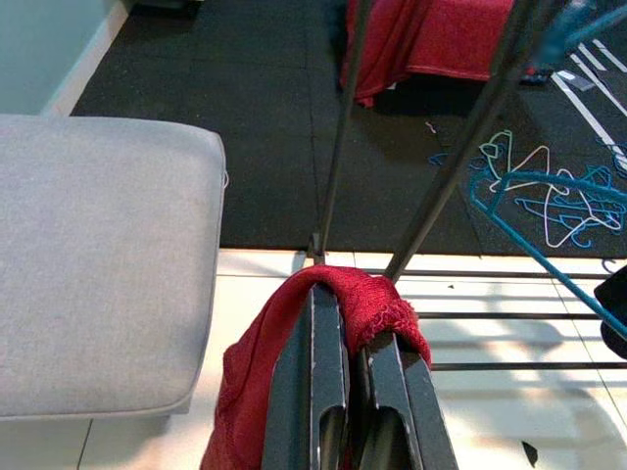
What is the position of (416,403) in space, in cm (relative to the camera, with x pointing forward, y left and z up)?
(7.0, -1.8, -3.0)

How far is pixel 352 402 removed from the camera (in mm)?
76

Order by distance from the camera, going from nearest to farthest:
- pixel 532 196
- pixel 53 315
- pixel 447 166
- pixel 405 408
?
pixel 405 408
pixel 447 166
pixel 53 315
pixel 532 196

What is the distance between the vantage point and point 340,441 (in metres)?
0.067

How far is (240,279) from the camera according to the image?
1019 millimetres

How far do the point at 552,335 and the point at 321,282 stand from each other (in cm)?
116.5

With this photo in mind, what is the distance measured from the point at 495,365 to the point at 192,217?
0.693m

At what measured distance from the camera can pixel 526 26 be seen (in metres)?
0.228

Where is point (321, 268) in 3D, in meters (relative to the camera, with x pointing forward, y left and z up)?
(0.101, -0.002, -0.009)

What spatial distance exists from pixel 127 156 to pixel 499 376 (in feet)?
3.098

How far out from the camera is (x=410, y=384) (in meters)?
0.073

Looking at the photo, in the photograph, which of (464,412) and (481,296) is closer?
(464,412)

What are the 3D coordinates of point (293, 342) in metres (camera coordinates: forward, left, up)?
(0.081, 0.004, -0.022)

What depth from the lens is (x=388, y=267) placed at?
460mm

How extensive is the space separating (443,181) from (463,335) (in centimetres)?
76.3

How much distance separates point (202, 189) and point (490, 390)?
78.5cm

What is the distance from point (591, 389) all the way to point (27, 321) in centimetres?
116.4

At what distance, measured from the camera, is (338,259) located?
1105mm

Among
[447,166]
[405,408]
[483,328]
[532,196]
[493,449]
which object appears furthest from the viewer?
[532,196]

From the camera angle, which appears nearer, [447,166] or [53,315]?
[447,166]

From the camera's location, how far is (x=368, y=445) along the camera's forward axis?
0.069 m

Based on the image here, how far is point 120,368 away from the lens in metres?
0.495

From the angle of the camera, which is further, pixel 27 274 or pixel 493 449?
pixel 493 449
